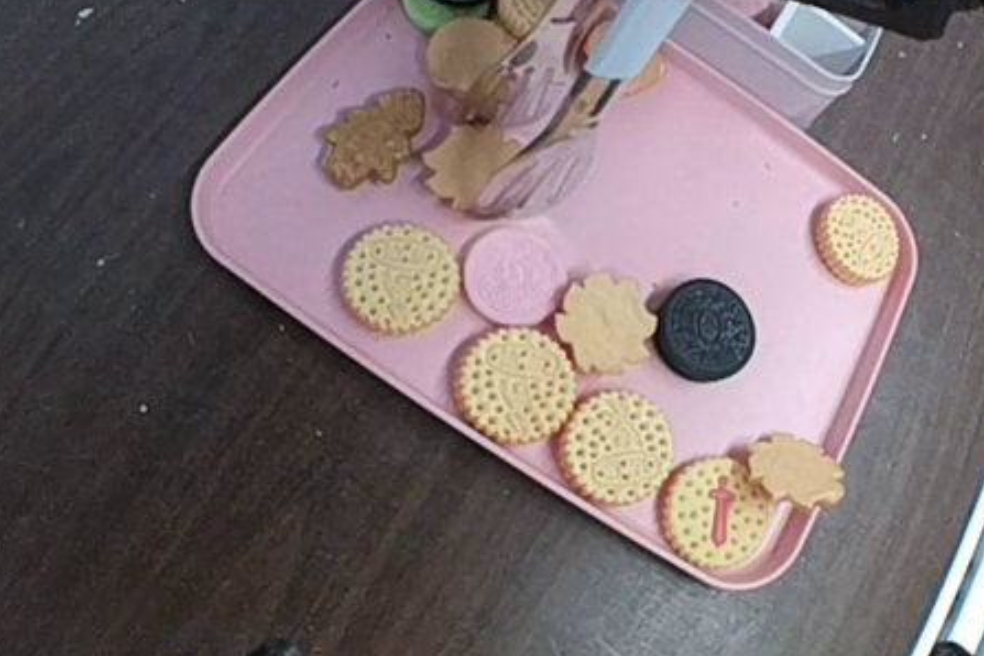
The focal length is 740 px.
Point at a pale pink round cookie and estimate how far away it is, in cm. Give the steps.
Position in the image: (514, 276)
Endpoints: (465, 276), (564, 276)
Apparent size = 564 - 465 = 99 px
Actual size ≈ 4.2 cm
Distance = focal length × actual size / apparent size = 740 × 4.2 / 99 = 31.4 cm
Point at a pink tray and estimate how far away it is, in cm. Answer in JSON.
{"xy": [705, 188], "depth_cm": 35.5}
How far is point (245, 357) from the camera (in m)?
0.279
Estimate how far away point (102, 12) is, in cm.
29.9
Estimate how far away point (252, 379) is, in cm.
27.7
